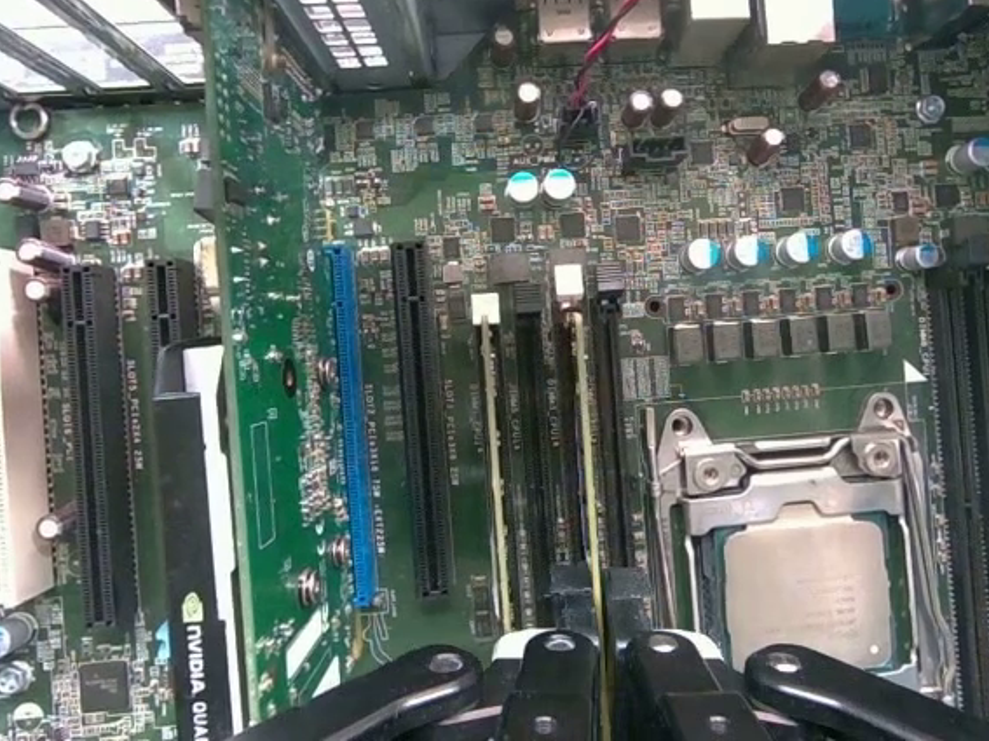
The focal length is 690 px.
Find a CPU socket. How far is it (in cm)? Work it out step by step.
Location: (803, 577)
Opposite edges: (657, 562), (931, 543)
Size in the image = √((931 - 657)² + (562 - 543)²) = 275 px
Physical size ≈ 7.5 cm
Distance = focal length × physical size / size in the image = 690 × 7.5 / 275 = 18.8 cm
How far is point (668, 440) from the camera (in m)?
0.184
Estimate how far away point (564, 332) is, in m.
0.179
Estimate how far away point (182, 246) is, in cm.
17.9
